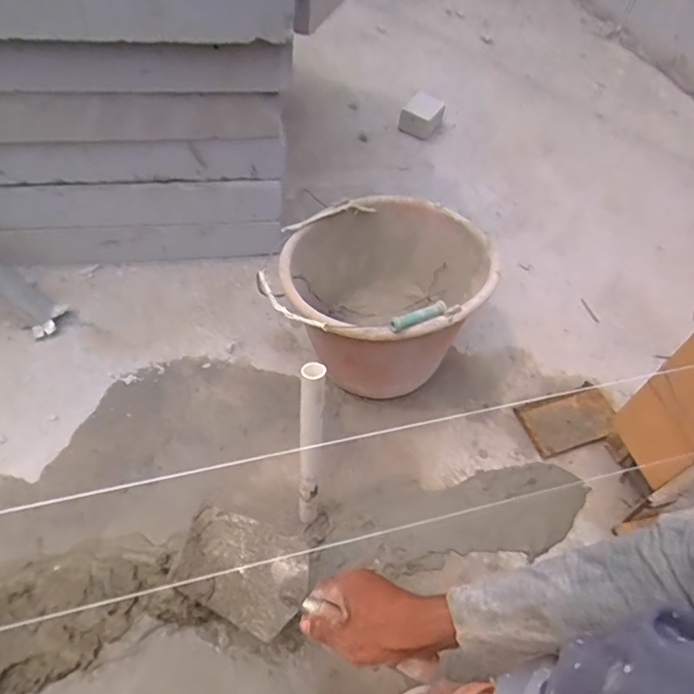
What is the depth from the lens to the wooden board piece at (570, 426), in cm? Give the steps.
Edges: (527, 434), (612, 406)
Real size parallel to the image plane ≈ 13.5 cm
Size in the image = sqrt((612 - 527)^2 + (434 - 406)^2) = 89 px
Focal length ≈ 550 px
Depth = focal length * real size / size in the image = 550 * 13.5 / 89 = 83.4 cm
